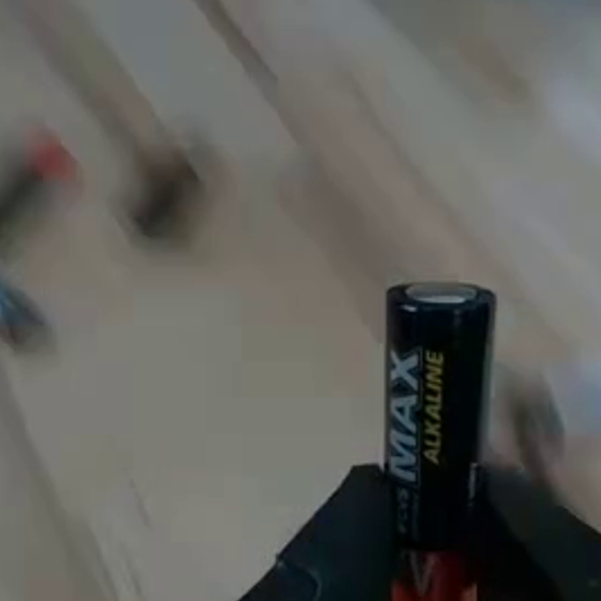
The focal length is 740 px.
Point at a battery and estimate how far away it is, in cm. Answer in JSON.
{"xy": [437, 312], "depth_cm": 8.7}
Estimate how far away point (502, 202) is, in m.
0.275
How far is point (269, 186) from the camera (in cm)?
27.8
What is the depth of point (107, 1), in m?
0.334
